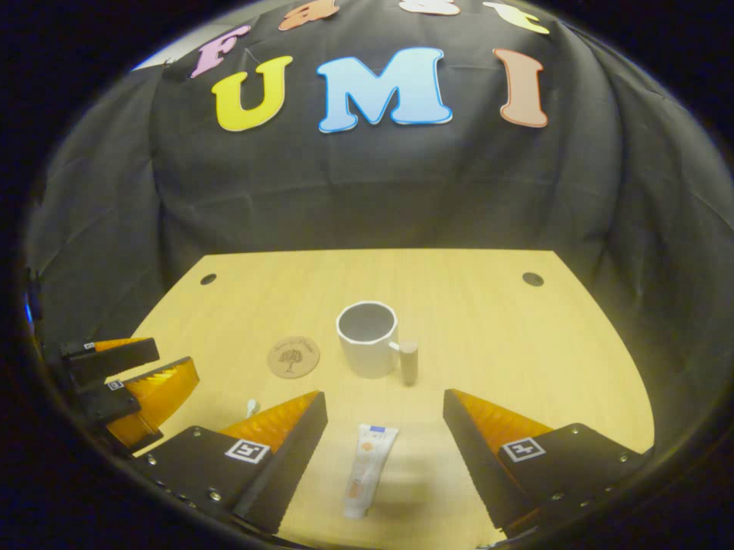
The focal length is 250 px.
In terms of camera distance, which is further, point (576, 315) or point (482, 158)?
point (482, 158)

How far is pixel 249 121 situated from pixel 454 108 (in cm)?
57.2

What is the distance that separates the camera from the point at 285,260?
2.254 ft

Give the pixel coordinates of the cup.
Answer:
[367,338]

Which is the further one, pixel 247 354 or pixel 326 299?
pixel 326 299

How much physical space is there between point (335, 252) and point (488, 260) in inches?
16.84

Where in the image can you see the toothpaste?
[368,470]

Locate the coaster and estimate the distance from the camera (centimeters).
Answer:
(293, 357), 38.5 centimeters

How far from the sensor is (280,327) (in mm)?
453

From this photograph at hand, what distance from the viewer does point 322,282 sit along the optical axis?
57.9 centimetres

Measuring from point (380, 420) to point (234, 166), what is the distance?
0.822m

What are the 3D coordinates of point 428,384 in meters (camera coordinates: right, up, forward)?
(0.087, -0.182, 0.318)

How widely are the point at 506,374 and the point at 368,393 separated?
0.701 feet

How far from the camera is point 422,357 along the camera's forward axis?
0.365m

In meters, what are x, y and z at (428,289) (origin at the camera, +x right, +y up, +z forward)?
(0.132, -0.036, 0.512)

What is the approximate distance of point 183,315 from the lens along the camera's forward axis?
1.651 feet

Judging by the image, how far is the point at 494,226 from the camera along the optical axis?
0.629m

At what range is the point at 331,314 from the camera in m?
0.478

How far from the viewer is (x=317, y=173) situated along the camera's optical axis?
612 millimetres

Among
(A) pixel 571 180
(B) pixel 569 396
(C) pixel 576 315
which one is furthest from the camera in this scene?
(A) pixel 571 180
